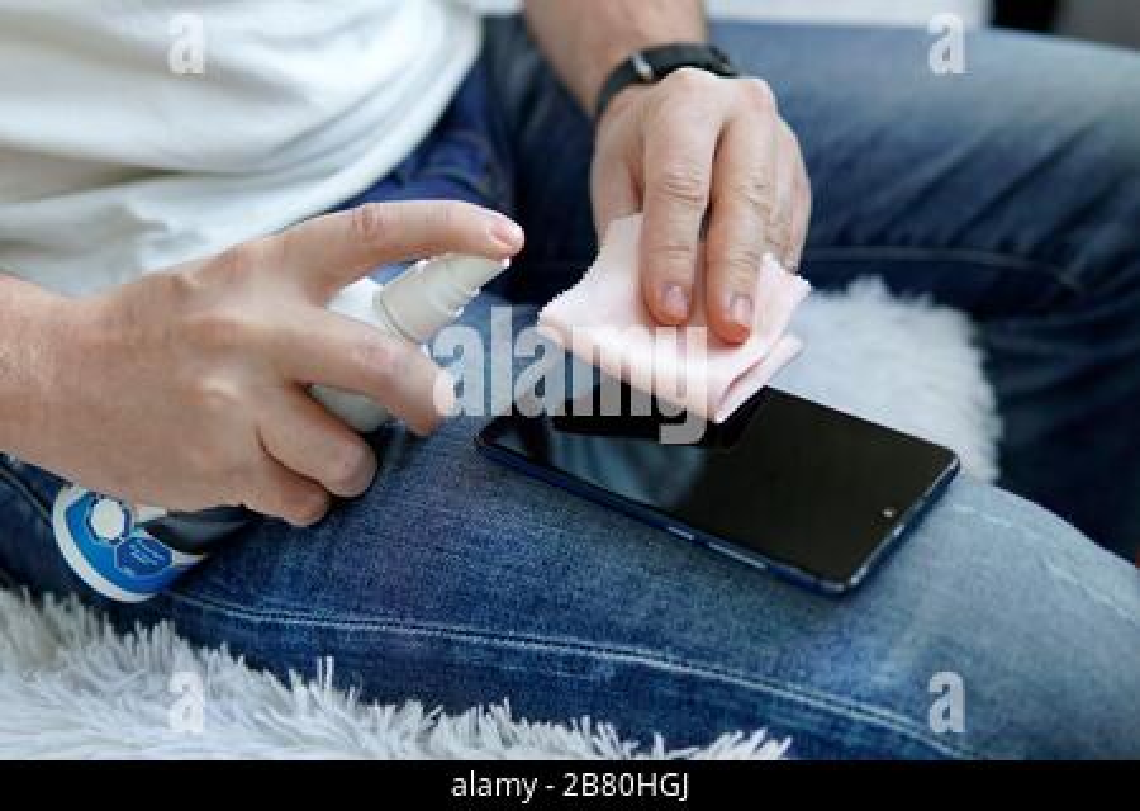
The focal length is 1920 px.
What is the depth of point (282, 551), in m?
0.636
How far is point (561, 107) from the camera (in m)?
0.814
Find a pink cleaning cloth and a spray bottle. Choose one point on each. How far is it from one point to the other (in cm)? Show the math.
Pink cleaning cloth: pixel (667, 351), depth: about 61.5 cm
Spray bottle: pixel (191, 541), depth: about 63.4 cm
Difference in the image plane: about 16.8 cm
Depth difference = 63.4 - 61.5 = 1.9 cm
Straight-line distance = sqrt(difference in the image plane^2 + depth difference^2) = sqrt(16.8^2 + 1.9^2) = 16.9 cm
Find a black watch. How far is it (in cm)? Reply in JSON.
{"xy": [665, 67], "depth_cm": 74.1}
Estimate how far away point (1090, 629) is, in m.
0.579
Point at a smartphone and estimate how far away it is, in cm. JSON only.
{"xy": [746, 480], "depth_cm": 60.7}
